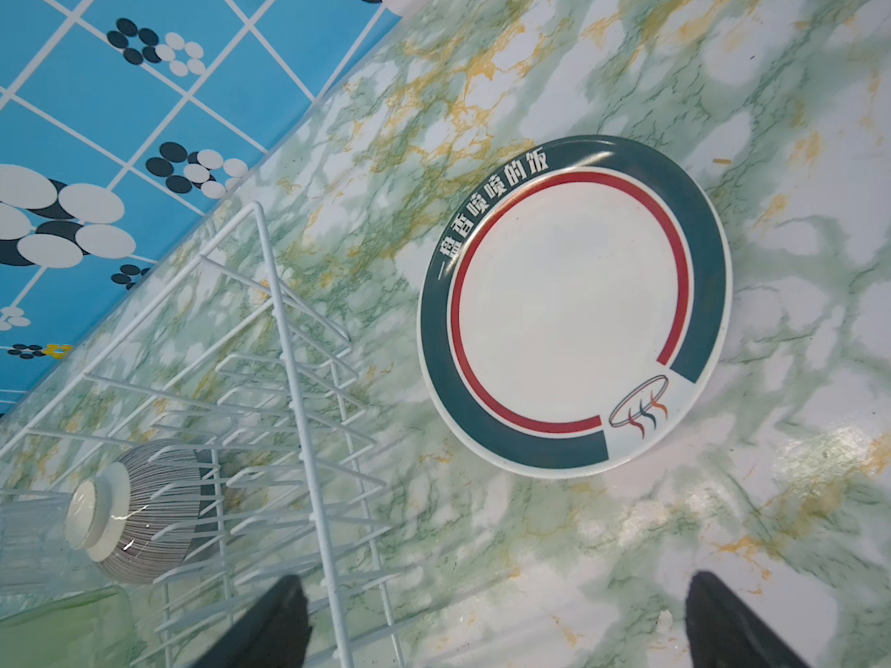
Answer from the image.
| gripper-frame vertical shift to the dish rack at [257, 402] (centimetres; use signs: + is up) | -14.5 |
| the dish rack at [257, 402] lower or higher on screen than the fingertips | higher |
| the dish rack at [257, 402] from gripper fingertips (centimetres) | 38.0 |
